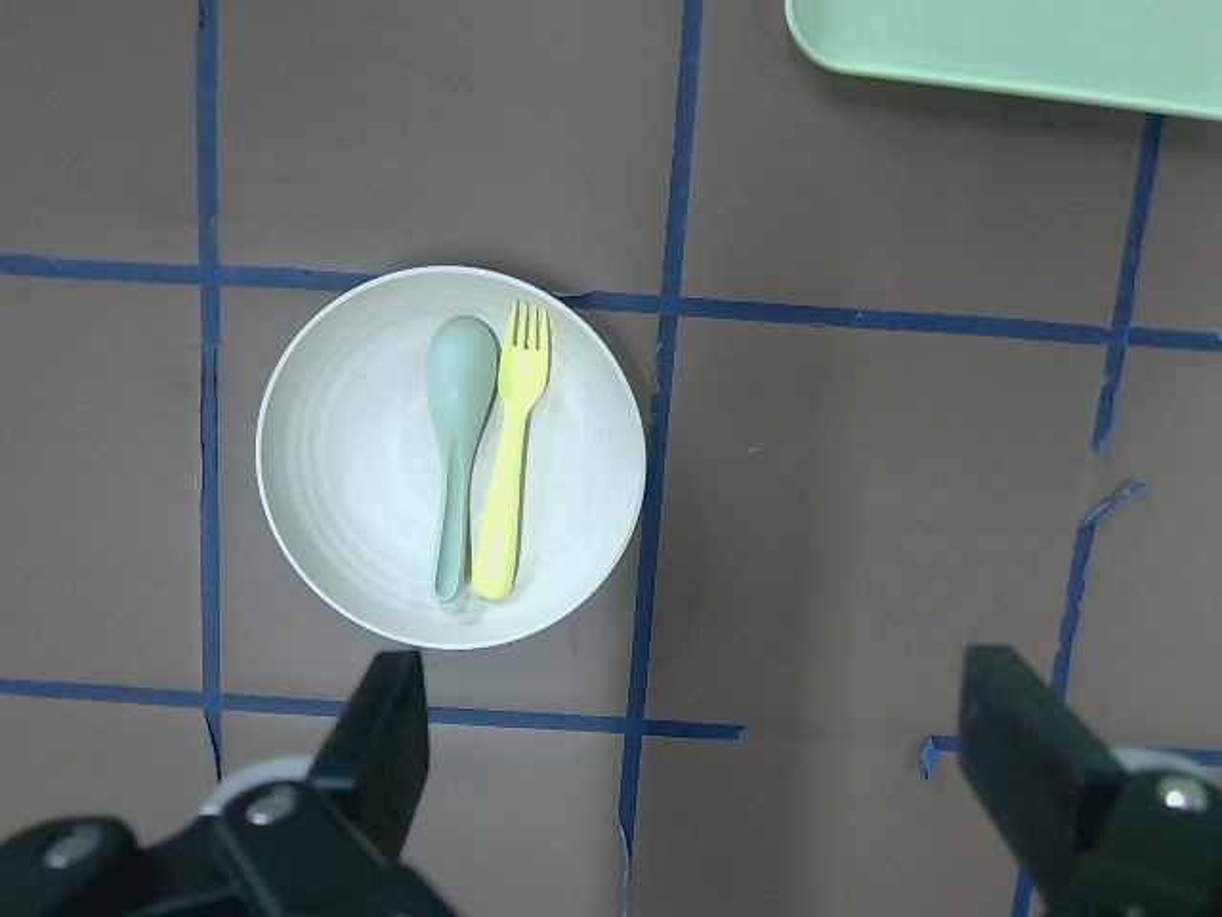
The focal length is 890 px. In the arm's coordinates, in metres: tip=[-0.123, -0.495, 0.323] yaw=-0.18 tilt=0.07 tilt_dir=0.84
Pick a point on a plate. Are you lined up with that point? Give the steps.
Plate: pixel (342, 459)
Spot straight below the gripper: (642, 442)
Error right in the picture ≈ -0.159 m
Error up in the picture ≈ -0.009 m
Picture right, in the arm's axes = (cos(yaw), sin(yaw)) = (cos(-0.18), sin(-0.18)) = (0.984, -0.179)
Picture up, in the arm's axes = (-sin(yaw), cos(yaw)) = (0.179, 0.984)
Move = error right * picture right + error up * picture up = -0.159 * (0.984, -0.179) + (-0.009) * (0.179, 0.984) = (-0.158, 0.020) m
New position = tip + move = (-0.123, -0.495) + (-0.158, 0.020) = (-0.281, -0.475) m
Distance to move = sqrt((-0.158)^2 + 0.020^2) = 0.159 m
Lined up (within 0.02 m)? 0.159 >= 0.02, so no
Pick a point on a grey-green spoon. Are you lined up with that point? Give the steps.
Grey-green spoon: pixel (453, 442)
Spot straight below the gripper: (642, 442)
Error right in the picture ≈ -0.099 m
Error up in the picture ≈ 0.000 m
Picture right, in the arm's axes = (cos(yaw), sin(yaw)) = (cos(-0.18), sin(-0.18)) = (0.984, -0.179)
Picture up, in the arm's axes = (-sin(yaw), cos(yaw)) = (0.179, 0.984)
Move = error right * picture right + error up * picture up = -0.099 * (0.984, -0.179) + 0.000 * (0.179, 0.984) = (-0.097, 0.018) m
New position = tip + move = (-0.123, -0.495) + (-0.097, 0.018) = (-0.220, -0.477) m
Distance to move = sqrt((-0.097)^2 + 0.018^2) = 0.099 m
Lined up (within 0.02 m)? 0.099 >= 0.02, so no
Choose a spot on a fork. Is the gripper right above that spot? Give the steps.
Fork: pixel (505, 470)
Spot straight below the gripper: (642, 442)
Error right in the picture ≈ -0.072 m
Error up in the picture ≈ -0.014 m
Picture right, in the arm's axes = (cos(yaw), sin(yaw)) = (cos(-0.18), sin(-0.18)) = (0.984, -0.179)
Picture up, in the arm's axes = (-sin(yaw), cos(yaw)) = (0.179, 0.984)
Move = error right * picture right + error up * picture up = -0.072 * (0.984, -0.179) + (-0.014) * (0.179, 0.984) = (-0.073, -0.001) m
New position = tip + move = (-0.123, -0.495) + (-0.073, -0.001) = (-0.196, -0.496) m
Distance to move = sqrt((-0.073)^2 + (-0.001)^2) = 0.073 m
Lined up (within 0.02 m)? 0.073 >= 0.02, so no
